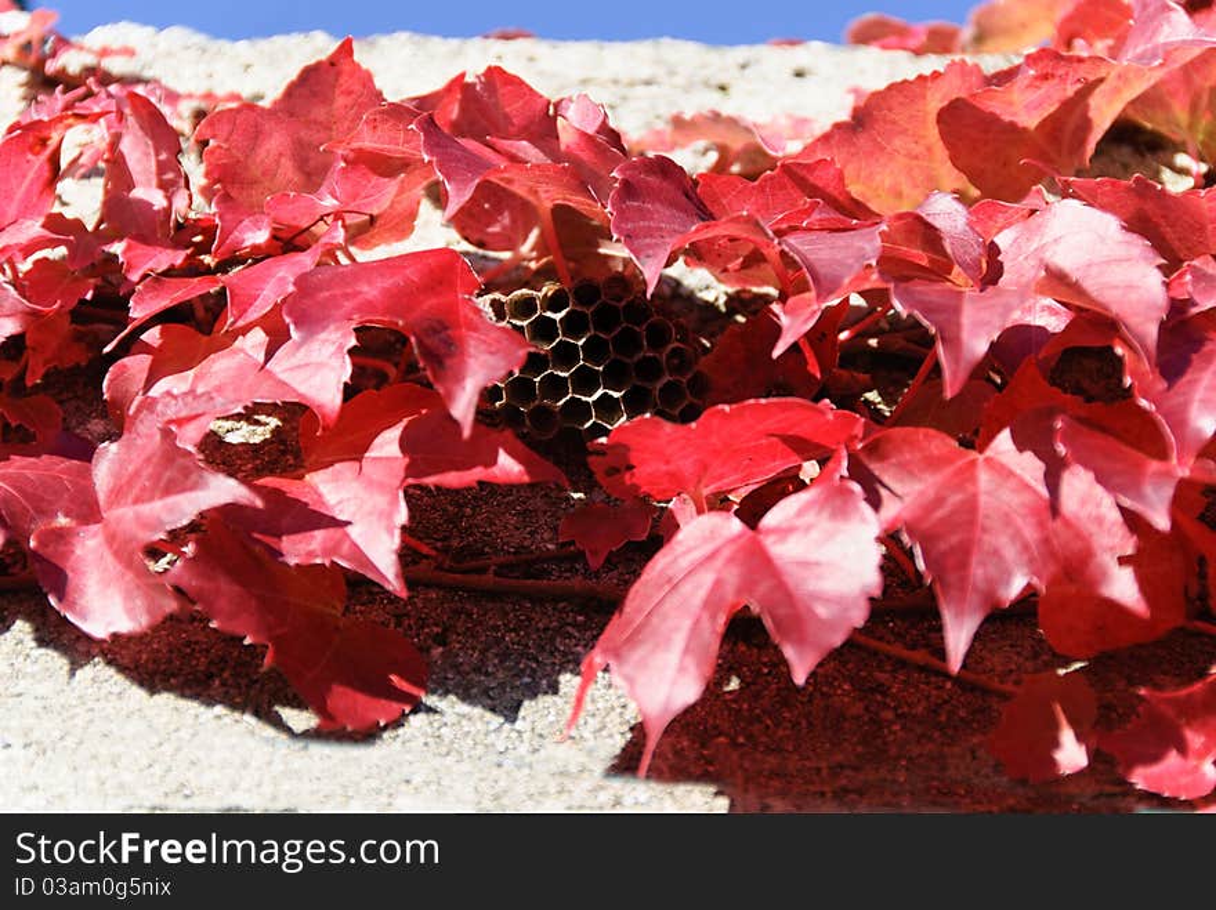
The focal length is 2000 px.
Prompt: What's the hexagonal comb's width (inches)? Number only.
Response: 1.7

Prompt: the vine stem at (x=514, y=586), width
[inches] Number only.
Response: 0.1

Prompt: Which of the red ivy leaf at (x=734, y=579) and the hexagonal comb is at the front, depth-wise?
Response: red ivy leaf

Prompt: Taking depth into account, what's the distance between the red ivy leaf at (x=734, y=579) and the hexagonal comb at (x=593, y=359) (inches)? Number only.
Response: 3.7

